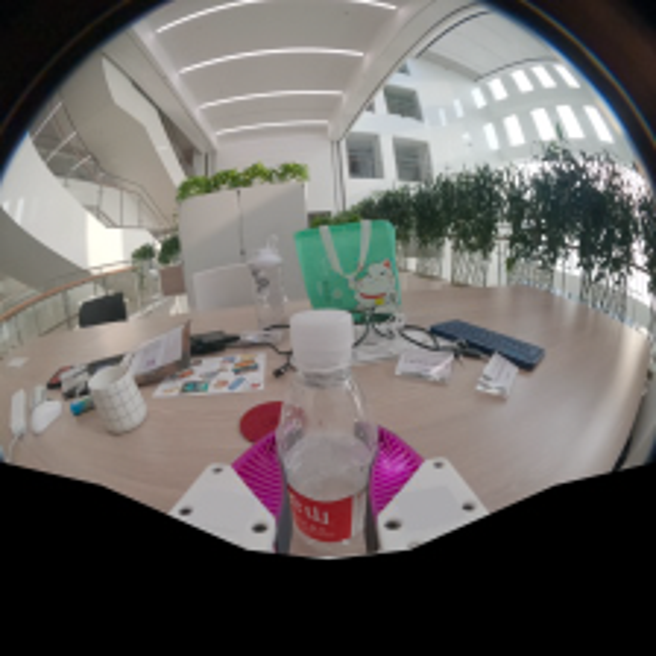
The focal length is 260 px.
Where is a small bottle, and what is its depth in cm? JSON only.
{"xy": [265, 265], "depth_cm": 56.7}
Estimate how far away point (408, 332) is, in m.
0.571
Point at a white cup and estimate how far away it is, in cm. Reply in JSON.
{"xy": [118, 396], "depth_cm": 24.1}
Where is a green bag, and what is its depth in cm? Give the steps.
Location: (352, 267)
Edge pixels: (302, 275), (393, 266)
Size in pixels = √((393 − 302)² + (275 − 266)²) = 91 px
Actual size ≈ 22.4 cm
Depth = focal length × actual size / size in pixels = 260 × 22.4 / 91 = 64.0 cm
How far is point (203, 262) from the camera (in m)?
2.547
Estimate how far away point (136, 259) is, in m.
2.413
